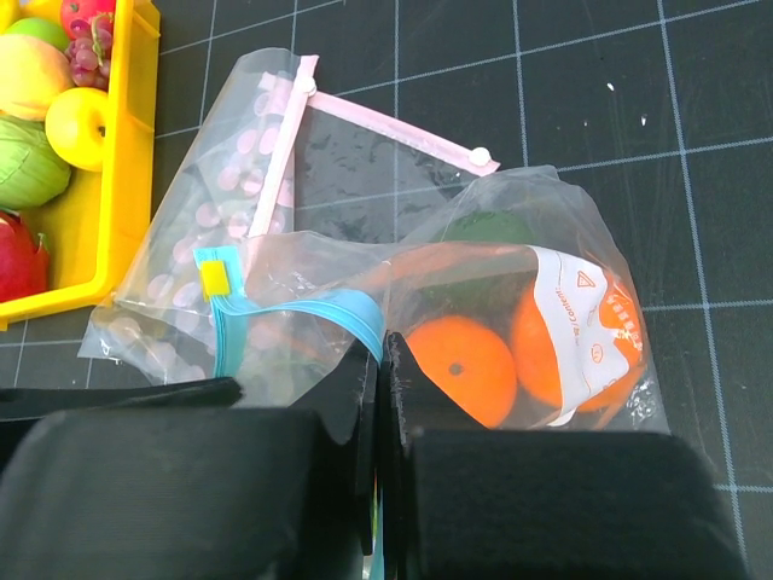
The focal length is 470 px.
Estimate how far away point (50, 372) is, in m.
0.47
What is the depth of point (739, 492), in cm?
27.1
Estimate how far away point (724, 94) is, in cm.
32.2
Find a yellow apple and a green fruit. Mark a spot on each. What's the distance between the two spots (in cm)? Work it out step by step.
Yellow apple: pixel (76, 115), depth ≈ 44.1 cm
Green fruit: pixel (46, 30), depth ≈ 48.2 cm
Offset across the image ≈ 11.7 cm
Depth offset = 48.2 − 44.1 = 4.1 cm
Distance = √(offset across the image² + depth offset²) = √(11.7² + 4.1²) = 12.4 cm
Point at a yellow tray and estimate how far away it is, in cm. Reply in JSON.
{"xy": [114, 230], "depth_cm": 40.8}
